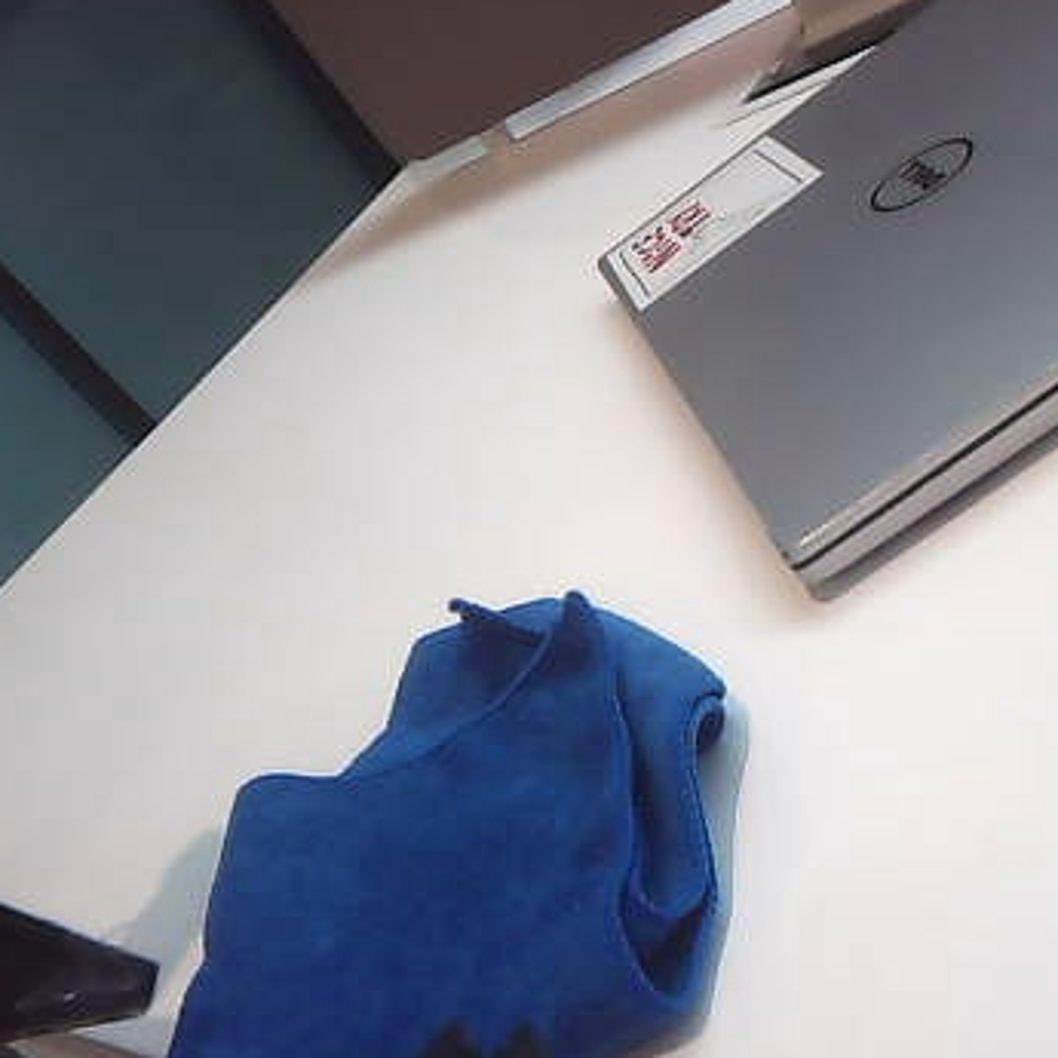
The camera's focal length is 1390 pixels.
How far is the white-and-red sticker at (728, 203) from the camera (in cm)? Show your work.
Actual size ≈ 9.1 cm
Edges: (621, 282), (796, 153)
Size in the image = √((796 − 621)² + (282 − 153)²) = 217 px
Depth = focal length × actual size / size in the image = 1390 × 9.1 / 217 = 58.3 cm
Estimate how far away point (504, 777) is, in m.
0.38
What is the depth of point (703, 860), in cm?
30.6
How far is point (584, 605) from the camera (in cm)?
37.7
